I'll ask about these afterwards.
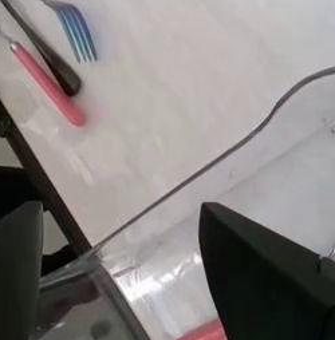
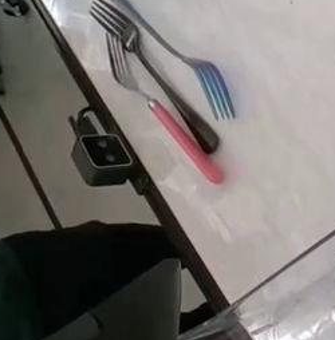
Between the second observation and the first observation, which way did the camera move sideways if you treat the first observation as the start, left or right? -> left
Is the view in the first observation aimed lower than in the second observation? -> yes
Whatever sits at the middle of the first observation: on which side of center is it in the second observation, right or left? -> right
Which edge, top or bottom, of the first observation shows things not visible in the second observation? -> bottom
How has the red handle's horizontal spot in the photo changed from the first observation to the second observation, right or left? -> right
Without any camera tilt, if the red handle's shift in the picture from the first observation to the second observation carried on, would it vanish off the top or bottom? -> bottom
